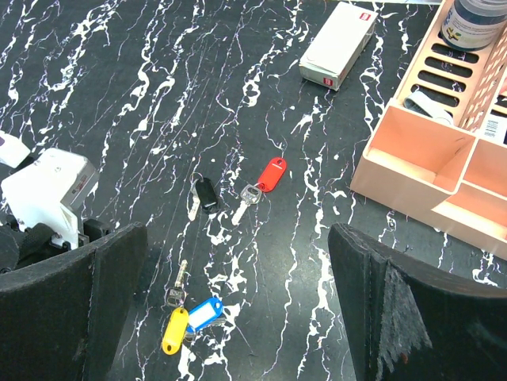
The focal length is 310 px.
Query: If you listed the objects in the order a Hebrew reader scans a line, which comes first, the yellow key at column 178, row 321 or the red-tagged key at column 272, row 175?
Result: the red-tagged key
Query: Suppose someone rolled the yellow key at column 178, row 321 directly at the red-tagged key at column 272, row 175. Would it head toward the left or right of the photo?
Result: right
